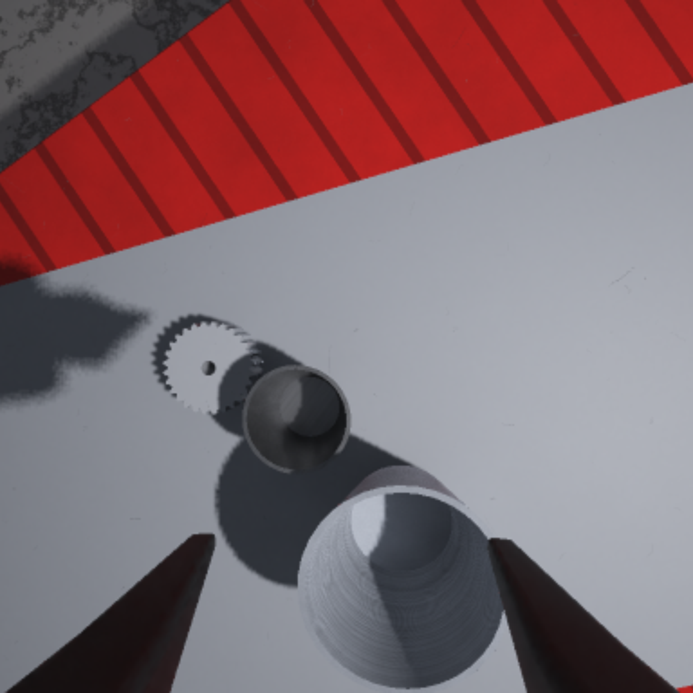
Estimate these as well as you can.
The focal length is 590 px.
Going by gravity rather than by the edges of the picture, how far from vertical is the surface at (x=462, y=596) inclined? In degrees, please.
9 degrees
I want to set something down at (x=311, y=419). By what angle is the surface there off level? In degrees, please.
0 degrees
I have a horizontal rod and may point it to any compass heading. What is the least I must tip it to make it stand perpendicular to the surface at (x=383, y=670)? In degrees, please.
9 degrees
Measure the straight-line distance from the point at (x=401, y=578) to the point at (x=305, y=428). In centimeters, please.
10.0 cm
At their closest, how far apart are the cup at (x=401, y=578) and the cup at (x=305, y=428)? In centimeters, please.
1.8 cm
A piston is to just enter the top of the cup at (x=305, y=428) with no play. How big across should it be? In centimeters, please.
5.0 cm
